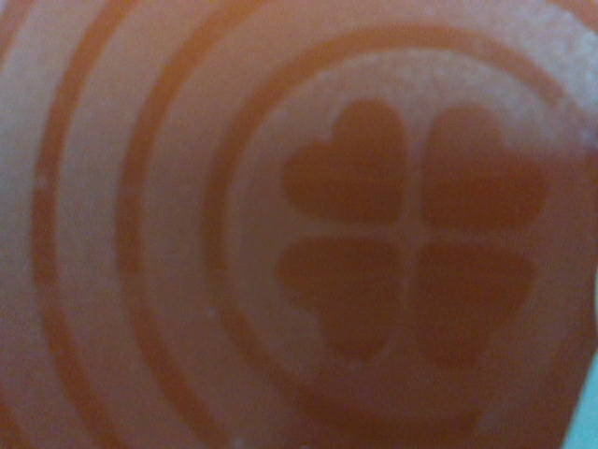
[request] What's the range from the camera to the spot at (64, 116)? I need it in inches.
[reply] about 1.9 in
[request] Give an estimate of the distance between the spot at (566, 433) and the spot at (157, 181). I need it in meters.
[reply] about 0.040 m
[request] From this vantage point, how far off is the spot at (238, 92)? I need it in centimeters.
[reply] about 4.7 cm
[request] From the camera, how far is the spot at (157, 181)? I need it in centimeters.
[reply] about 4.7 cm
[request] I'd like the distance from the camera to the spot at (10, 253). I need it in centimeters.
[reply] about 4.8 cm
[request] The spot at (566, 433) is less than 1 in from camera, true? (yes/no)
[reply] no
